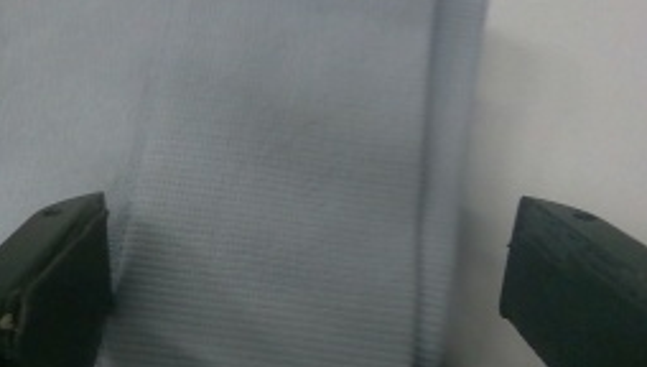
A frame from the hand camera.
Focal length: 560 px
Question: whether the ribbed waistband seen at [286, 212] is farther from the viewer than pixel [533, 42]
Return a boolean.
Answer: false

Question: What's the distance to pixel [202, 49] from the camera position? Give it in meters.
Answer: 0.102 m.

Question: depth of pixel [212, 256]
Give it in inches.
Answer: Roughly 3.6 in.

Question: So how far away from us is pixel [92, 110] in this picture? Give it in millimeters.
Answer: Roughly 86 mm from the viewpoint.

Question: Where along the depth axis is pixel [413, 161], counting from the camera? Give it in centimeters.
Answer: About 10.7 cm.

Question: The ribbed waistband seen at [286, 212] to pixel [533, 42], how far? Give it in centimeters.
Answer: Just about 10.5 cm.

